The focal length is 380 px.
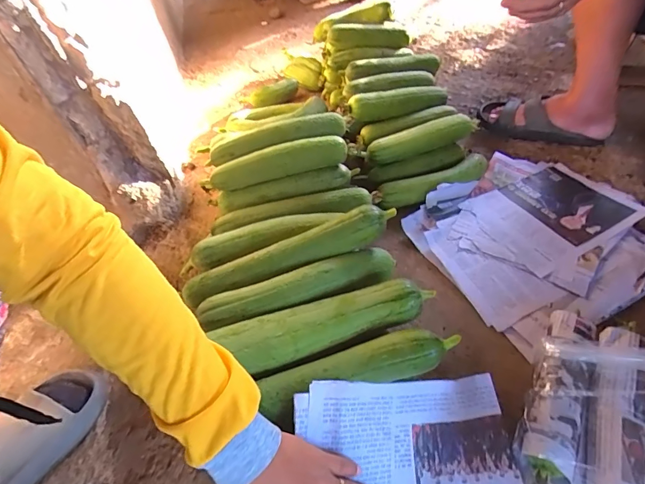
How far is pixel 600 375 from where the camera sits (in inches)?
16.60

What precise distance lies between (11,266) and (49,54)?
0.517 m

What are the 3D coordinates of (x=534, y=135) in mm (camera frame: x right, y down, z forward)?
(475, -237, 825)

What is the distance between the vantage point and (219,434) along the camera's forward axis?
1.024ft

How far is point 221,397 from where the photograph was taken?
31.9 centimetres

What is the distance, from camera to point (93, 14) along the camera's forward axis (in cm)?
116.5

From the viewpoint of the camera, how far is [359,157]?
28.60 inches

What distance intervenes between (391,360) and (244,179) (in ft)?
1.330

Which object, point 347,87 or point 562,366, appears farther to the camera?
point 347,87

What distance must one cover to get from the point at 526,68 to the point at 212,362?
3.880 feet

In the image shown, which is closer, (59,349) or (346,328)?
(346,328)

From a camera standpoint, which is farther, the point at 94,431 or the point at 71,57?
the point at 71,57

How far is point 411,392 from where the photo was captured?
45.0 centimetres

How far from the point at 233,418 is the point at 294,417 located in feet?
0.312

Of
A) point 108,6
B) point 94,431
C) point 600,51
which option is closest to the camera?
point 94,431

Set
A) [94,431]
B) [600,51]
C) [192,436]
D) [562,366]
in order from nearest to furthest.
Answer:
[192,436], [562,366], [94,431], [600,51]

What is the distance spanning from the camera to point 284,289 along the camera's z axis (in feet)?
1.626

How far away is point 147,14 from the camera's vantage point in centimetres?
112.3

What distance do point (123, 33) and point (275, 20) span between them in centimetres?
54.0

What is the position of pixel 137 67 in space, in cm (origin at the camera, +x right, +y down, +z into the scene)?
(-57.2, -54.5, 122.8)

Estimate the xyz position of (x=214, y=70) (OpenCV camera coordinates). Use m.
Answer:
(-0.346, -0.555, 1.261)

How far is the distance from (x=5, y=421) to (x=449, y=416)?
1.761ft

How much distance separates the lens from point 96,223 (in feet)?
0.977
